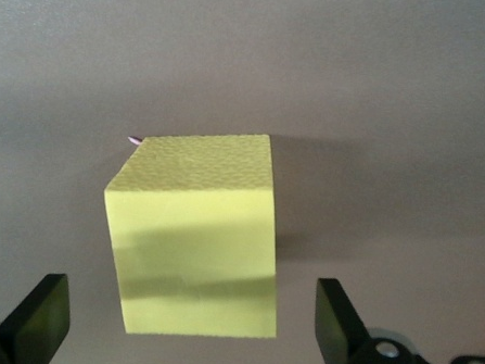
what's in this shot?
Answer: A yellow block with a textured top sits on a plain greyish surface, with two black gripper fingers at the bottom edge and a small pale pinkish tip showing behind the block.
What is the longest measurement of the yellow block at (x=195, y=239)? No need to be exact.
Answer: 3 inches.
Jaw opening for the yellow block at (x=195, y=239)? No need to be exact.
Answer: 2 inches.
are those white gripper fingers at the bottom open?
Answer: They're open, but black, not white.
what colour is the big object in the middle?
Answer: It's yellow.
